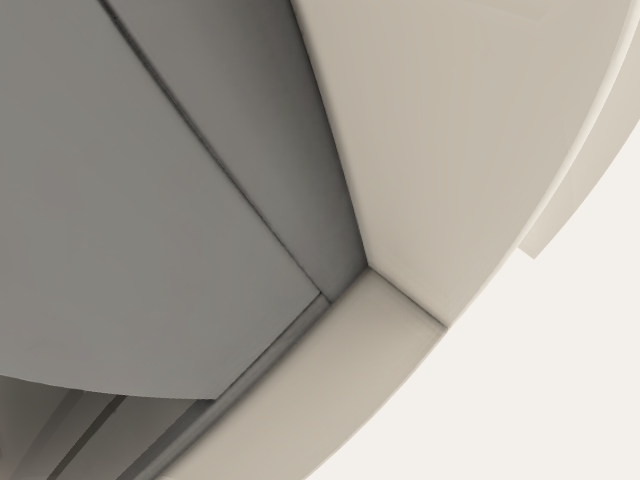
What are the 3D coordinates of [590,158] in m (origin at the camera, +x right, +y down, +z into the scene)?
(0.512, -0.154, 0.448)

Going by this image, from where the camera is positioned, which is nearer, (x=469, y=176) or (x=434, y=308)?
(x=469, y=176)

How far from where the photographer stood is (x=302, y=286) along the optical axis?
0.271 metres

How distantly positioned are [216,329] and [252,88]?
0.526 ft

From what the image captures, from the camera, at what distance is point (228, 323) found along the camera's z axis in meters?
0.219

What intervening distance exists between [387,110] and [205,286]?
0.440 feet

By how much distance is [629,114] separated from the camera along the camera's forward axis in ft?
1.046

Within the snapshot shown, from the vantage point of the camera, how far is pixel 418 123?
11.8 cm

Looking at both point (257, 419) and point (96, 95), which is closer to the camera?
point (96, 95)

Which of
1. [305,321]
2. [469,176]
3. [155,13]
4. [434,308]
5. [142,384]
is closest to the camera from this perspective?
[155,13]

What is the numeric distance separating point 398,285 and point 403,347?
0.066 metres

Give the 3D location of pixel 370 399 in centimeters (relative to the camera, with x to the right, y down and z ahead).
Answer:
(5.1, 16.2, 29.9)

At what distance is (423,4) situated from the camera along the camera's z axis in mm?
71

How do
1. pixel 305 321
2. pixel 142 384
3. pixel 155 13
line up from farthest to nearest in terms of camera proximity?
1. pixel 305 321
2. pixel 142 384
3. pixel 155 13

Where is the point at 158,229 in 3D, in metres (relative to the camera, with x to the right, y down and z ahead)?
(-0.071, -0.005, 0.130)

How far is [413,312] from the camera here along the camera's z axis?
0.328 meters

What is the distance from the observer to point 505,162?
9.7cm

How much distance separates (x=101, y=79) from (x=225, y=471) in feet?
1.252

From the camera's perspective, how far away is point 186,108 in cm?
10.6

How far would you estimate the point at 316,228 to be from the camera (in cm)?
22.7

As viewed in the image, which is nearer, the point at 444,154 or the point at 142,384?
the point at 444,154

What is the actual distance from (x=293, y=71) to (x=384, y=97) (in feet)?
0.140

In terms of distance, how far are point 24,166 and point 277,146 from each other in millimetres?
112
